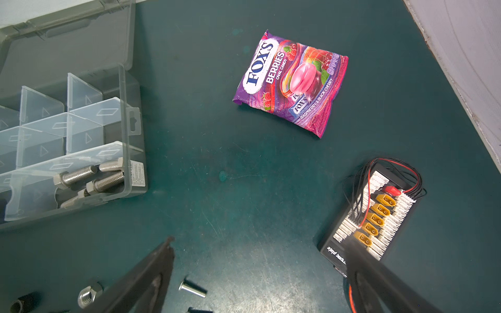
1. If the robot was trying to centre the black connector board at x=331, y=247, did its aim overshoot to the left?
yes
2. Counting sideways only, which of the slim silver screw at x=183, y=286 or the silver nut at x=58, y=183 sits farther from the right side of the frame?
the silver nut
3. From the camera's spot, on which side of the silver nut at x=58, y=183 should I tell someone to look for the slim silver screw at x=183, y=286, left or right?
right
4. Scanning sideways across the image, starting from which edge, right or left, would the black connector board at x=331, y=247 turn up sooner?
right
